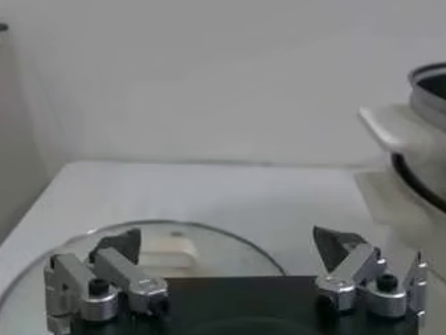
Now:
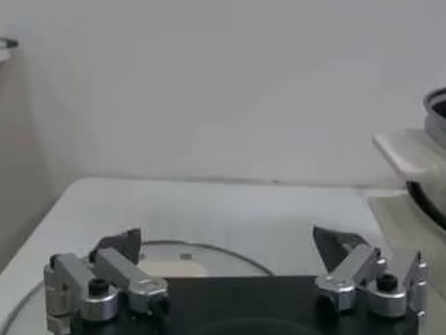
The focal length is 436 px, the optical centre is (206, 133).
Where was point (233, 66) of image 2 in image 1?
[223, 48]
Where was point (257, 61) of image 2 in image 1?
[247, 43]
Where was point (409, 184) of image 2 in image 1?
[394, 158]
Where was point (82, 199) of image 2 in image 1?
[75, 181]
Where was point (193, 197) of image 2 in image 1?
[185, 179]
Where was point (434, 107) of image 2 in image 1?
[419, 83]
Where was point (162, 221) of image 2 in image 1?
[154, 204]
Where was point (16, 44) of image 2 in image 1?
[6, 28]
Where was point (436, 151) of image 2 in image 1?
[419, 124]
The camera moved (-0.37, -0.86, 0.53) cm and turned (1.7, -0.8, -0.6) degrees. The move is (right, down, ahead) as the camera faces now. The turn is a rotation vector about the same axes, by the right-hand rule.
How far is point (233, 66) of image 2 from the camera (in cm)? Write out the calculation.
Same point in image 1: (223, 48)
Lens distortion: small
Without the rotation = (223, 48) rotated by (-1.7, 0.8, 0.6) degrees = (230, 62)
Disparity in y = 62 - 66 = -4 px, too small to triangulate
Depth by eye: about 67.1 cm
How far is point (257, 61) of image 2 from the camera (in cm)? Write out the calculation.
Same point in image 1: (247, 43)
Lens distortion: small
Without the rotation = (247, 43) rotated by (-1.7, 0.8, 0.6) degrees = (254, 57)
Disparity in y = 57 - 61 = -4 px, too small to triangulate
Depth by eye: about 66.6 cm
